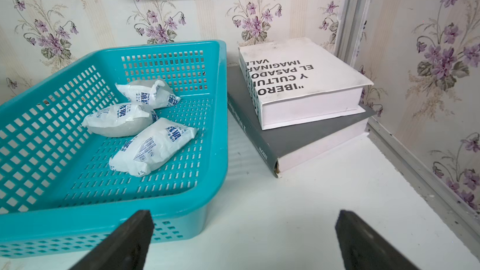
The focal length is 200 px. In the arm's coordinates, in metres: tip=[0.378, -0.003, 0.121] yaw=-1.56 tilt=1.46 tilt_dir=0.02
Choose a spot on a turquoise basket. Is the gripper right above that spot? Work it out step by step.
Turquoise basket: at (33, 163)
Where the gripper would land: below the picture
Gap right in the picture ~ -0.256 m
Gap up in the picture ~ 0.111 m
Picture right, in the arm's axes = (cos(yaw), sin(yaw)) = (cos(-1.56), sin(-1.56)) = (0.011, -1.000)
Picture up, in the arm's axes = (-sin(yaw), cos(yaw)) = (1.000, 0.011)
Move = gap right * picture right + gap up * picture up = -0.256 * (0.011, -1.000) + 0.111 * (1.000, 0.011) = (0.108, 0.257) m
Target = tip + move = (0.378, -0.003) + (0.108, 0.257) = (0.486, 0.254) m
Length of the move = sqrt(0.108**2 + 0.257**2) = 0.279 m
Lined up (within 0.02 m)? 0.279 >= 0.02, so no
